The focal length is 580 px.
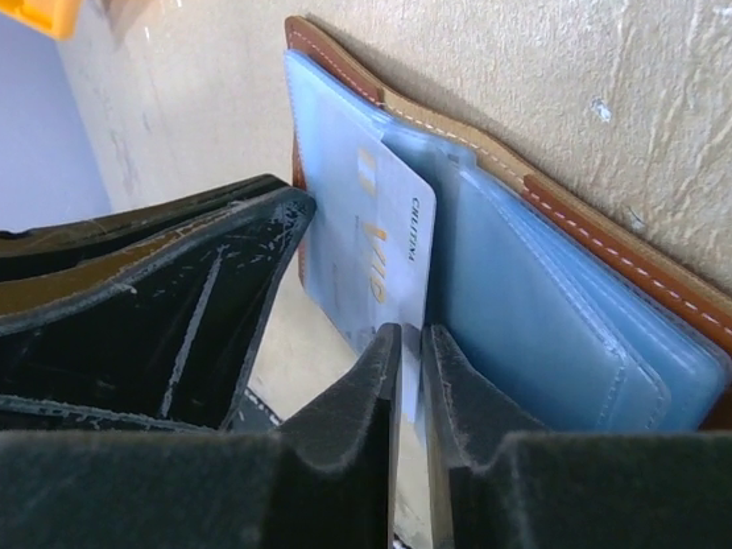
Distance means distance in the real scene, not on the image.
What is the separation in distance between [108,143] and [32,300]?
46.9 centimetres

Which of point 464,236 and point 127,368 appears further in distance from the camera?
point 127,368

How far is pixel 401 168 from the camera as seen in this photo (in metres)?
0.132

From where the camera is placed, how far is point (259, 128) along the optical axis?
22.6 cm

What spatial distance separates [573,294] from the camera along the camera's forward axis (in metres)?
0.100

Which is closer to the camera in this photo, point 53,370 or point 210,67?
point 53,370

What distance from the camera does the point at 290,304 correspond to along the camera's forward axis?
0.868 feet

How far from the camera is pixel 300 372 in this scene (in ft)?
0.947

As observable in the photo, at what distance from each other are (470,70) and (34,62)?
2.343 feet

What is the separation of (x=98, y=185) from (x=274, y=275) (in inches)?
25.17

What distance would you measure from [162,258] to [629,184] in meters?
0.119

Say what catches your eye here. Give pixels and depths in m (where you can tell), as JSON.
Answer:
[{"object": "pale VIP card", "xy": [373, 246], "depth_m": 0.156}, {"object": "clear sleeves", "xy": [534, 318]}]

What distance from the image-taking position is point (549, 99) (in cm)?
10.2

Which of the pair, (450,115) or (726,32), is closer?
(726,32)

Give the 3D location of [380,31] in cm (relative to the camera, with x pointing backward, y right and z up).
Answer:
(-13.9, 0.4, 5.9)

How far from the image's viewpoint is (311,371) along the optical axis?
0.271 m

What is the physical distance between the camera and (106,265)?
0.153 m

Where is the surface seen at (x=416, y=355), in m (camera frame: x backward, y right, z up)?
(-0.116, 0.010, -0.016)
